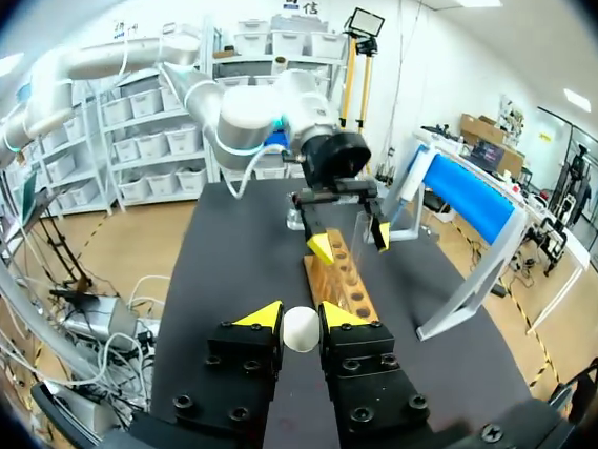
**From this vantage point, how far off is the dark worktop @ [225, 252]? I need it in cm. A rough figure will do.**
The dark worktop @ [225, 252] sits about 50 centimetres away.

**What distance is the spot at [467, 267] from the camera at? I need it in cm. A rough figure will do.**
About 150 centimetres.

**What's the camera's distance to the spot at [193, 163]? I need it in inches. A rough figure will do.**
81 inches, roughly.

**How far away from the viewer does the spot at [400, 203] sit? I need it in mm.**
I'd estimate 425 millimetres.

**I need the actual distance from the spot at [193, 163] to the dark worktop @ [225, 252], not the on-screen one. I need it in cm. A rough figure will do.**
Approximately 194 centimetres.

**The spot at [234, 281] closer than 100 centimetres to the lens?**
yes

